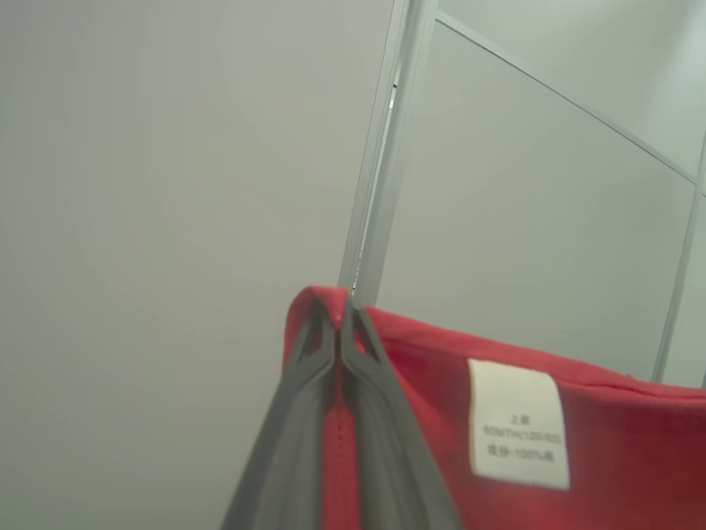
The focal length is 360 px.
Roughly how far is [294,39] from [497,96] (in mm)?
374

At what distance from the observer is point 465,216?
644mm

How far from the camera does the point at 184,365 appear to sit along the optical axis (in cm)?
44.6

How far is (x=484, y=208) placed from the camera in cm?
66.2

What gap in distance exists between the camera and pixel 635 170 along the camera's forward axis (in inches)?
34.98

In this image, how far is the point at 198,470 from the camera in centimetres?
46.2

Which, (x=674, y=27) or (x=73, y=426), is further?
(x=674, y=27)

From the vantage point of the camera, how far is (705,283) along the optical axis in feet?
3.316

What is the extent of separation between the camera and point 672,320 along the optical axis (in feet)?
3.292

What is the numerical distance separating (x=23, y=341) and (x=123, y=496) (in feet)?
0.737

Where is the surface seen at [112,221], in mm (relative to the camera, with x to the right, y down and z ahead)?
(-271, -49, 397)

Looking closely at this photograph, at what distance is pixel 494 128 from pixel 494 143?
0.026 meters

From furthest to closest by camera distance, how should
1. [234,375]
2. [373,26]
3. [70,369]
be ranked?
[373,26] → [234,375] → [70,369]

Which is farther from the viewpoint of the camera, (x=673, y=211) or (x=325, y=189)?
(x=673, y=211)

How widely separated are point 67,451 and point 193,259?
0.266 m

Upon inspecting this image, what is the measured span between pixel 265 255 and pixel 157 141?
183 millimetres

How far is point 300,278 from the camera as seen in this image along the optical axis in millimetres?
514

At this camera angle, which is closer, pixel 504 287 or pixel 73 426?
pixel 73 426

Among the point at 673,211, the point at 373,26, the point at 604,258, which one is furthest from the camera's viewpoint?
the point at 673,211

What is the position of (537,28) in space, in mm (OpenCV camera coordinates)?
(340, -438, 679)

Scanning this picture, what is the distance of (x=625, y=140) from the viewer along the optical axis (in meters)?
0.857

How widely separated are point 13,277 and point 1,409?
145 millimetres

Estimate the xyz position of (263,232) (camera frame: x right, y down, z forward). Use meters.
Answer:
(-0.120, -0.043, 0.481)
